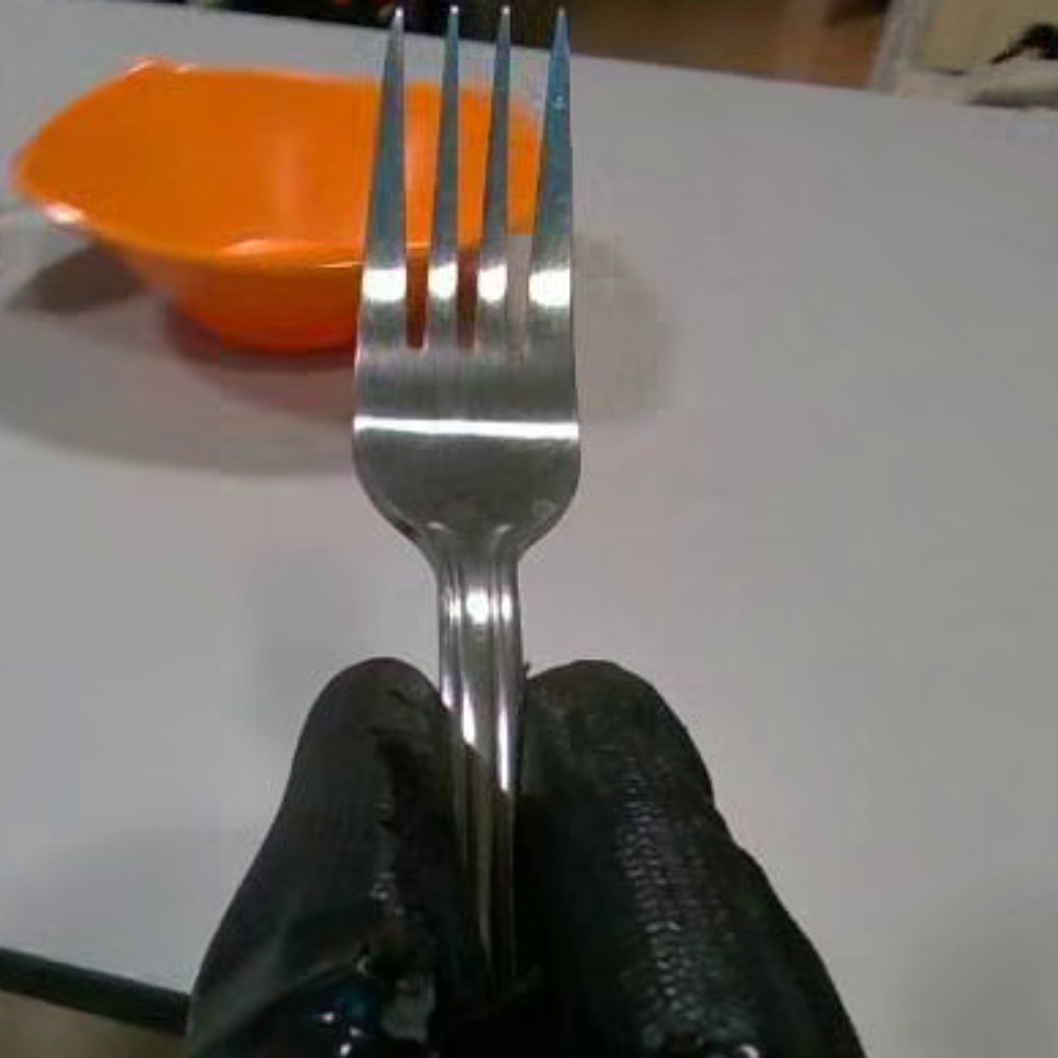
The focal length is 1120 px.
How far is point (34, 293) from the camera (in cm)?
38.9
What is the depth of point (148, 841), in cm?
21.9
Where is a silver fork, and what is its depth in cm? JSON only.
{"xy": [464, 424], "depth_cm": 11.9}
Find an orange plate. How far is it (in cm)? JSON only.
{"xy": [227, 216], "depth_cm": 41.4}
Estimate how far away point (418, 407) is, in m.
0.12
